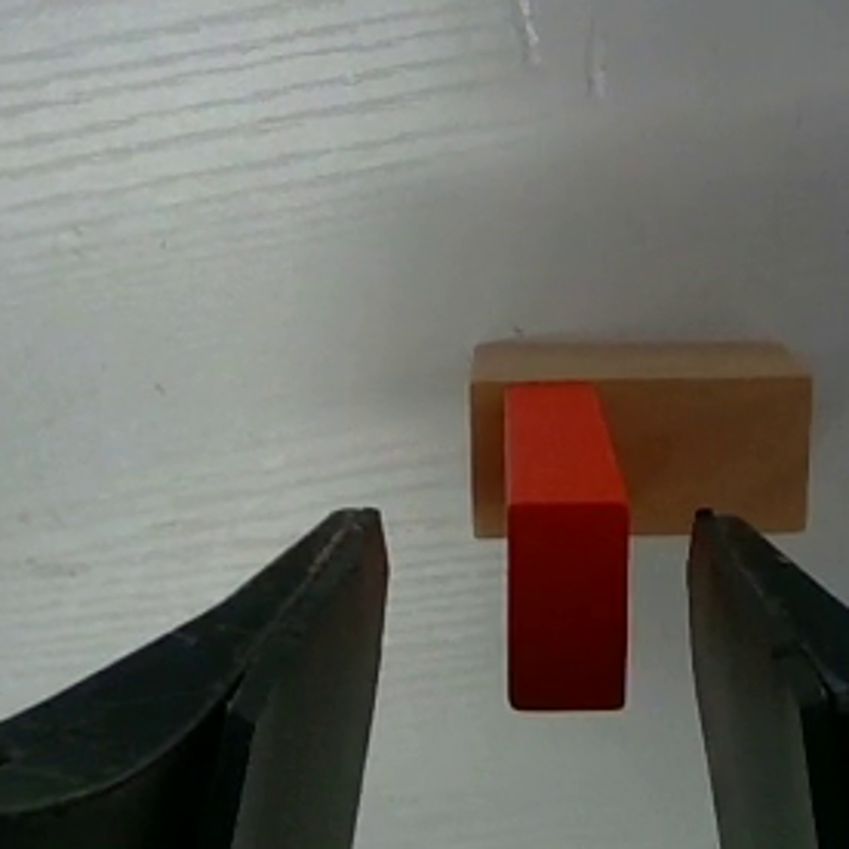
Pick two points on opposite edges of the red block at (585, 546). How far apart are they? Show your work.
True size ≈ 1.2 cm
Opposite edges: (510, 548), (627, 546)
Apparent size = sqrt((627 - 510)^2 + (548 - 546)^2) = 117 px
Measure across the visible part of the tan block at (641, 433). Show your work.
True size ≈ 2.9 cm
Opposite edges: (641, 346), (641, 533)
Apparent size = 533 - 346 = 187 px
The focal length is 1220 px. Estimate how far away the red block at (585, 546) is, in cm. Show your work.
Depth = focal length * true size / apparent size = 1220 * 1.2 / 117 = 12.5 cm
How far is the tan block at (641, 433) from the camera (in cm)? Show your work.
Depth = focal length * true size / apparent size = 1220 * 2.9 / 187 = 18.9 cm
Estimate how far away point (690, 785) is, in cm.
21.7
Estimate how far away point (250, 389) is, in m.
0.198
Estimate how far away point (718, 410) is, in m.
0.174
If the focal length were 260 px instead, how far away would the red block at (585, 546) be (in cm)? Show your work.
Depth = focal length * true size / apparent size = 260 * 1.2 / 117 = 2.7 cm
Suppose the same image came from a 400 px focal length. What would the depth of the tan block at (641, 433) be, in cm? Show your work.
Depth = focal length * true size / apparent size = 400 * 2.9 / 187 = 6.2 cm
